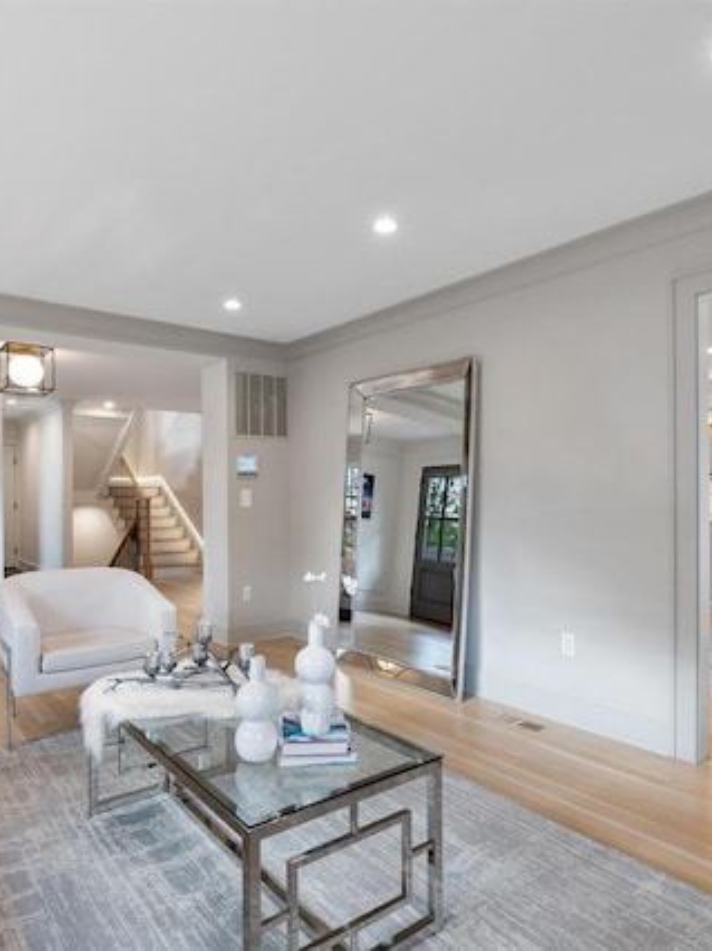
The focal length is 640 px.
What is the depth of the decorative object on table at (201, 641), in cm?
269.4
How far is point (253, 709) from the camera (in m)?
1.89
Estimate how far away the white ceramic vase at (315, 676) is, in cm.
200.4
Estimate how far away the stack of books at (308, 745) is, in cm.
189.3
